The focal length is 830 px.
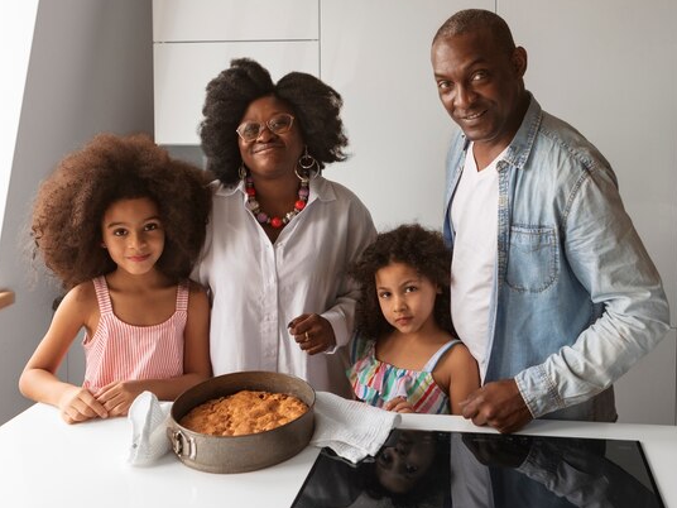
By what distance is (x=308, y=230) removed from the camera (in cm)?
167

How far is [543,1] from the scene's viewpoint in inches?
105

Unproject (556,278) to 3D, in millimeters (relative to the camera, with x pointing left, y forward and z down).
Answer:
(-372, 1407, 42)

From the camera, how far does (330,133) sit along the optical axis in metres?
1.72

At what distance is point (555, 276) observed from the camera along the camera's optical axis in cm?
141

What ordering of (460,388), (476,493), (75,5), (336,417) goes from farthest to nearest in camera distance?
(75,5), (460,388), (336,417), (476,493)

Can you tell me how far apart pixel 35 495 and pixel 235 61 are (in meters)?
0.95

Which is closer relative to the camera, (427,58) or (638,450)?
(638,450)

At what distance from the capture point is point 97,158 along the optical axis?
1631 mm

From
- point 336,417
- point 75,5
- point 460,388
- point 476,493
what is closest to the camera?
point 476,493

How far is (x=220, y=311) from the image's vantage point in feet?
5.37

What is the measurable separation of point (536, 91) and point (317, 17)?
77cm

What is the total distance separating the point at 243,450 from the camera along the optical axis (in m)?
1.16

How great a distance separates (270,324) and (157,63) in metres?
1.54

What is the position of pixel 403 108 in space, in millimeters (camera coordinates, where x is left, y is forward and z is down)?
(-218, 2768, -489)

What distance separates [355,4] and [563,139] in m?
1.52

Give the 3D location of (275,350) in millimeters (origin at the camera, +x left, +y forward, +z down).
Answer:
(124, 1646, 192)

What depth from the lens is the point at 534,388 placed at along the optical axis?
130 centimetres

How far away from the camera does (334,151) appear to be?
1.77 m

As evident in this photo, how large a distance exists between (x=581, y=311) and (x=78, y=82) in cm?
185

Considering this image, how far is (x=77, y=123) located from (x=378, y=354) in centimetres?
148

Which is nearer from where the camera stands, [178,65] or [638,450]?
[638,450]

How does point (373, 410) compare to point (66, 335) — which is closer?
point (373, 410)
